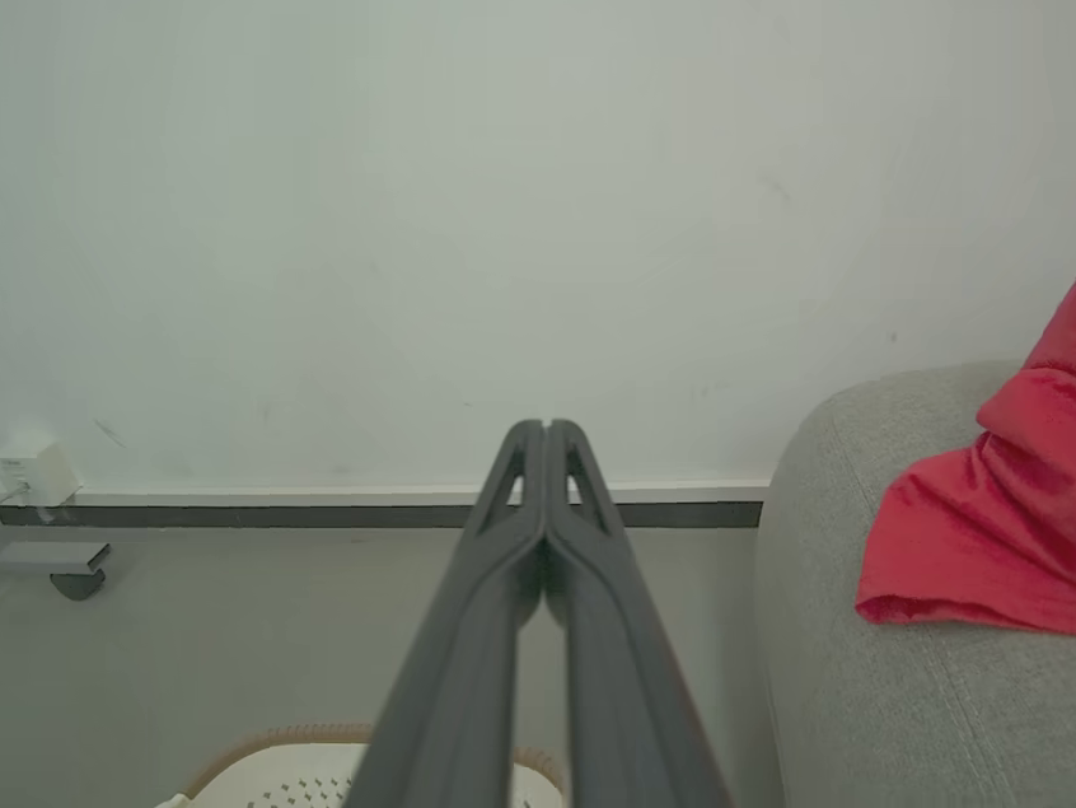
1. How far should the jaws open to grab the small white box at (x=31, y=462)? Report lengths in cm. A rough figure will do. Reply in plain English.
To grasp the small white box at (x=31, y=462), the gripper must open about 9 centimeters.
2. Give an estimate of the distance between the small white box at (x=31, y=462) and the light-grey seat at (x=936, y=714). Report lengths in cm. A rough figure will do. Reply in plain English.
The distance from the small white box at (x=31, y=462) to the light-grey seat at (x=936, y=714) is 110 centimeters.
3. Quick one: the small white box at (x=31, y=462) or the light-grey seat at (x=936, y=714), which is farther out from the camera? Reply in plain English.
As for the light-grey seat at (x=936, y=714) and the small white box at (x=31, y=462), the farther away is the small white box.
